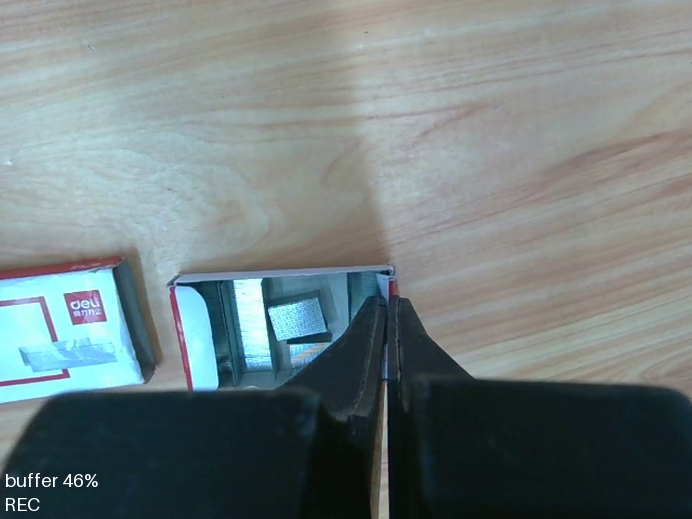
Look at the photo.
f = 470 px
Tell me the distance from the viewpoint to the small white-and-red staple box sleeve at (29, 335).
The small white-and-red staple box sleeve at (29, 335) sits about 14.5 cm away.

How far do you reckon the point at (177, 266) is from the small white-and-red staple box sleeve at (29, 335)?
Straight line: 4.6 cm.

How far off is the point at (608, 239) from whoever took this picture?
15.3 cm or so.

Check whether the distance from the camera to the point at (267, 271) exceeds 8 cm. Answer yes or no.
yes

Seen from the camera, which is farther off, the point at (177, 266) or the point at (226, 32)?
The point at (177, 266) is the more distant one.

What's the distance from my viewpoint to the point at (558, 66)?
The camera is 13.5 cm from the point at (558, 66).

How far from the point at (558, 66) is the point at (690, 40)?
Around 4.3 cm.

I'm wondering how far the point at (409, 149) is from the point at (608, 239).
roughly 7.7 cm

